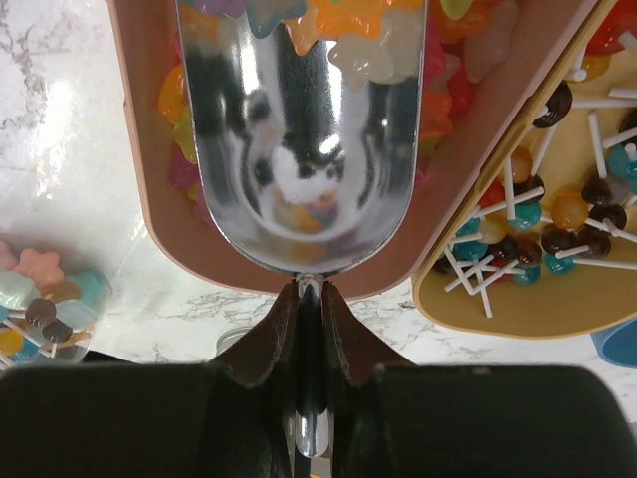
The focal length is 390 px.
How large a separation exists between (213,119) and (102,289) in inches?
7.27

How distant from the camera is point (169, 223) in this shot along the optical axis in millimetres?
146

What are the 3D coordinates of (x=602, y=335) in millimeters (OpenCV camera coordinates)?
(144, 48, 194)

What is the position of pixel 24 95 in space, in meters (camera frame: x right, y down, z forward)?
(-0.113, -0.056, 0.149)

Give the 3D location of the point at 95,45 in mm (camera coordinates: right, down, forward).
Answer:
(-76, -67, 133)

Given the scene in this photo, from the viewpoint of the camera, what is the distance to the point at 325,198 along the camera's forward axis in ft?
0.379

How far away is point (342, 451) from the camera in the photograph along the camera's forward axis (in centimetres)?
5.9

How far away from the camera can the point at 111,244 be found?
21.7 cm

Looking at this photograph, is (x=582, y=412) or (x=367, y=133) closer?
(x=582, y=412)

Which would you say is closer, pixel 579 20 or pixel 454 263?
pixel 579 20

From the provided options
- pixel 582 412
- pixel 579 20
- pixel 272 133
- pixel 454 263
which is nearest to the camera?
pixel 582 412

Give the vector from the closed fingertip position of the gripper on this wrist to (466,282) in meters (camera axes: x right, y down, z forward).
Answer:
(0.071, -0.001, 0.030)

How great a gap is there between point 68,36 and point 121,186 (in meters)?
0.069

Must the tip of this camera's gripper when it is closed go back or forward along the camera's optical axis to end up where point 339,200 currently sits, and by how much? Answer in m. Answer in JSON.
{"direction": "back", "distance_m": 0.033}

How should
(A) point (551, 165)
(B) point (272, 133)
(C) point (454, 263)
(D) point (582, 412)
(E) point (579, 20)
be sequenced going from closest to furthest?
(D) point (582, 412) → (E) point (579, 20) → (B) point (272, 133) → (A) point (551, 165) → (C) point (454, 263)

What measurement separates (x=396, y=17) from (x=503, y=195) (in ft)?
0.275

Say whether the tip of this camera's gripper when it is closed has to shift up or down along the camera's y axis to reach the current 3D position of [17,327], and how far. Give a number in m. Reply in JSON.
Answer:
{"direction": "down", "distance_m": 0.026}

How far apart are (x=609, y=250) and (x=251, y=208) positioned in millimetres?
161

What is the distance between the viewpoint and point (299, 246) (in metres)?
0.117

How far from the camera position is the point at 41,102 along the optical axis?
15.0cm

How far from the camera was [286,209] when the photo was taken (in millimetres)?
115

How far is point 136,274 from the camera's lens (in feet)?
0.782

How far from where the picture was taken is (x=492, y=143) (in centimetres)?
10.9

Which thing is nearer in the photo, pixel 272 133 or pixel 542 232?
pixel 272 133

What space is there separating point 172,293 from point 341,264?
6.75 inches

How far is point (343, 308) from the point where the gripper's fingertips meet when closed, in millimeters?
37

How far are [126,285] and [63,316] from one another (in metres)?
0.042
